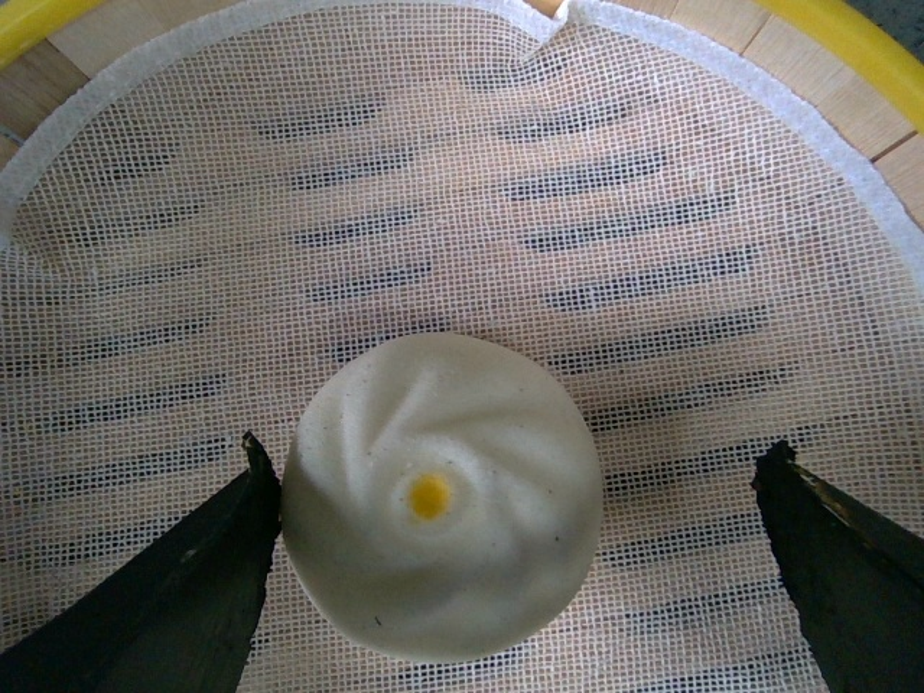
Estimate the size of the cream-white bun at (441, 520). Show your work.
True size ≈ 5.0 cm
Edges: (441, 334), (441, 660)
Size in pixels = 660 − 334 = 326 px
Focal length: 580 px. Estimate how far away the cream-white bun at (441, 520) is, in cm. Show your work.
Depth = focal length × true size ÷ size in pixels = 580 × 5.0 ÷ 326 = 8.9 cm
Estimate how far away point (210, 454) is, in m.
0.119
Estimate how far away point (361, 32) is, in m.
0.119
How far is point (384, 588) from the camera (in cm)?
8.3
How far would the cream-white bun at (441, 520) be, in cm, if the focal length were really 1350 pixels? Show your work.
Depth = focal length × true size ÷ size in pixels = 1350 × 5.0 ÷ 326 = 20.7 cm
